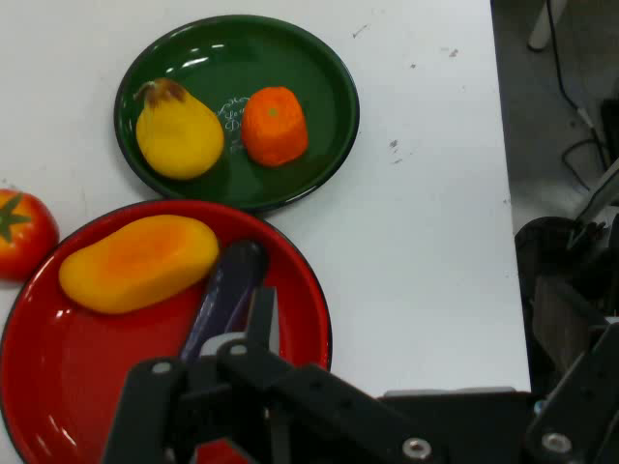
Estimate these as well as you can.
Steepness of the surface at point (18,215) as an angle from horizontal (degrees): 23
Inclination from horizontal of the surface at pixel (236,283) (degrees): 10
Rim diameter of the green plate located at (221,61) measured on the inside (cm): 21.3
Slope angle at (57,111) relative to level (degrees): 0
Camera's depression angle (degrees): 64
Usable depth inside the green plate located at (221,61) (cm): 3.1
